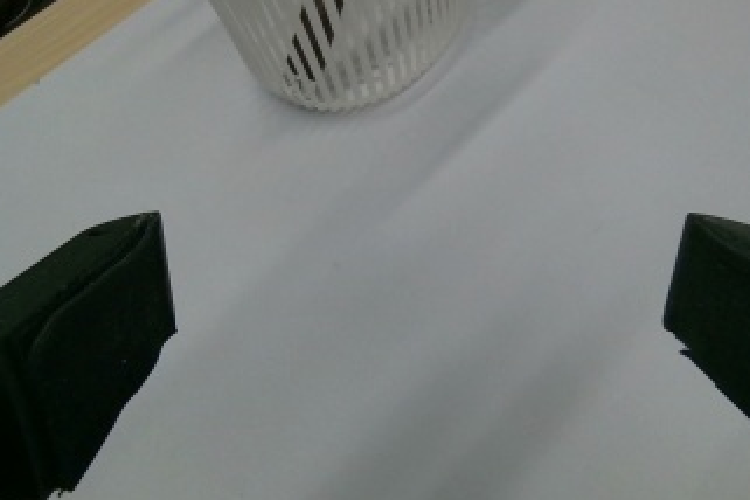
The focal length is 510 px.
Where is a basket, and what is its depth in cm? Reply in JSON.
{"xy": [344, 22], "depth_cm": 20.1}
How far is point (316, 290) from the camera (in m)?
0.213
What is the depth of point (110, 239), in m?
0.080
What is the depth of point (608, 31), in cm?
25.4
